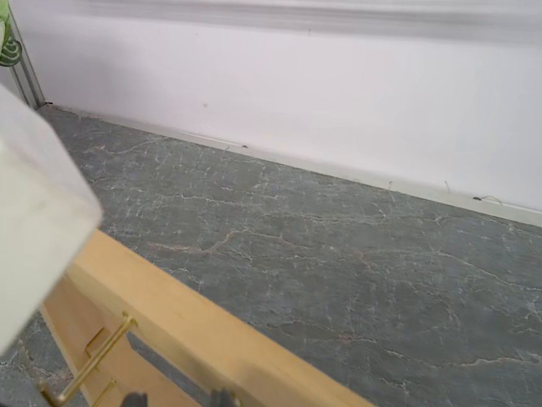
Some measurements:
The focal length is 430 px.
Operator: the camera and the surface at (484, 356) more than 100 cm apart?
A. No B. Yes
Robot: A
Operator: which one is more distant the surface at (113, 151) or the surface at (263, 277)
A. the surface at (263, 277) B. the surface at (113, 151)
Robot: B
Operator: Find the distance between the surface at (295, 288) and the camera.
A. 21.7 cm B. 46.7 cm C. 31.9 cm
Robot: B
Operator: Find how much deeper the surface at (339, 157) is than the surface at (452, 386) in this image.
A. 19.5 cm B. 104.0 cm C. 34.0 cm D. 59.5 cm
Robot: A
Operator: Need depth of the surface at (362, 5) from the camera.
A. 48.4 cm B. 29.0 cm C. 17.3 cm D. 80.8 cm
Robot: A
